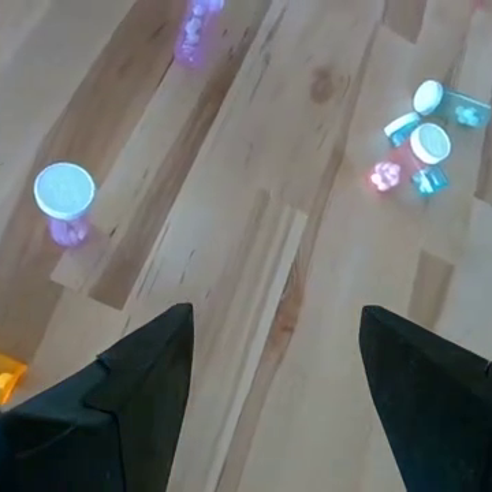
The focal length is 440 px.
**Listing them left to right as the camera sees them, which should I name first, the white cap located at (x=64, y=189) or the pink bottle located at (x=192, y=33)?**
the white cap

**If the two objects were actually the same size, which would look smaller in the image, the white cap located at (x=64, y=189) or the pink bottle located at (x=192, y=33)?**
the pink bottle

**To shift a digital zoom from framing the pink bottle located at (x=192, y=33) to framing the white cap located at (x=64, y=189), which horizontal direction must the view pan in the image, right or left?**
left

